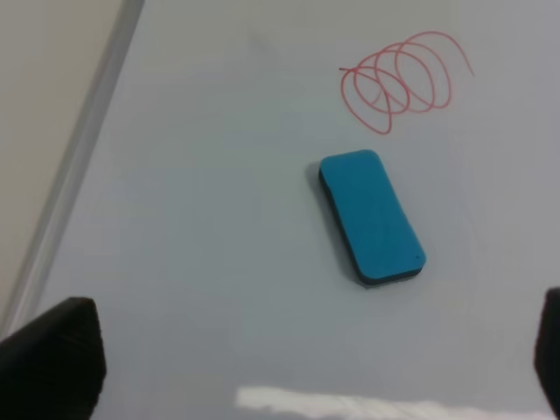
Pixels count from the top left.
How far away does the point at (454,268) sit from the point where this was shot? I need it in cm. 37.7 cm
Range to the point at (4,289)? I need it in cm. 34.3 cm
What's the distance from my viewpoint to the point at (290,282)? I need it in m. 0.361 m
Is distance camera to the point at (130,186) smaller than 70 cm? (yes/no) yes
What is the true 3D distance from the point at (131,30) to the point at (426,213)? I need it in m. 0.307 m
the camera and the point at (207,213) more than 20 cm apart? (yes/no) yes
